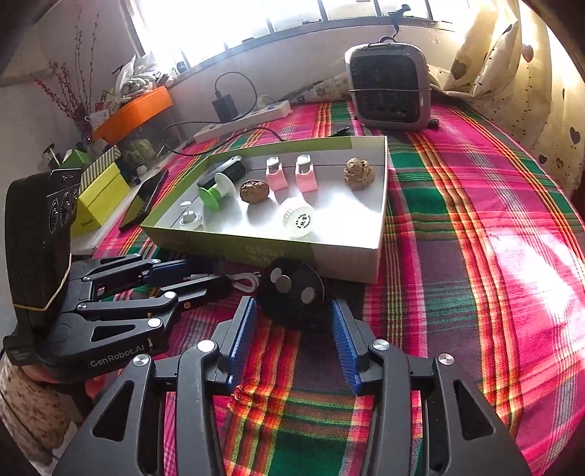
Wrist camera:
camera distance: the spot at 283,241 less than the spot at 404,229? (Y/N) Y
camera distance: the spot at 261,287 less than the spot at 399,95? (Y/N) Y
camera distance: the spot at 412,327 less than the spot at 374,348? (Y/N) N
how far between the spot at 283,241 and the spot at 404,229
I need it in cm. 9.5
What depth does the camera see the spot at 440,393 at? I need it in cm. 4.9
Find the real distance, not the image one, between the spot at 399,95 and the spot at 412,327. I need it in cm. 28.0
